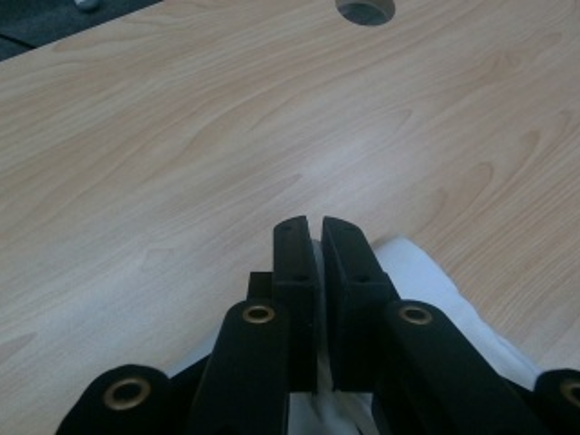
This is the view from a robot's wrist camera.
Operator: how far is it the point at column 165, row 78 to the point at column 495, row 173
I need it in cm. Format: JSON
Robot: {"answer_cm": 23.9}
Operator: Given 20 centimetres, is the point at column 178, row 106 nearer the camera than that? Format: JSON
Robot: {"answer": false}
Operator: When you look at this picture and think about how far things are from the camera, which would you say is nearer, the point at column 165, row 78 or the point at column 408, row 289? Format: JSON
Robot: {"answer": "point at column 408, row 289"}
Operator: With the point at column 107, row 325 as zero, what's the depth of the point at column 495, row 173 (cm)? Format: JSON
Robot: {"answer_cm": 6.1}
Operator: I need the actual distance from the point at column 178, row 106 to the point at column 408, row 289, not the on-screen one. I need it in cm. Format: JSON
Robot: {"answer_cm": 19.2}
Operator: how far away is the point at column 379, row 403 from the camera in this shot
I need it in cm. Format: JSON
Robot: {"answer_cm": 7.5}
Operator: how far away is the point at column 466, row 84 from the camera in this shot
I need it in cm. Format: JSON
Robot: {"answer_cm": 29.9}
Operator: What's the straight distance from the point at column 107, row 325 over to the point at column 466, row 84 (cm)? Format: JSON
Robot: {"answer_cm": 29.5}
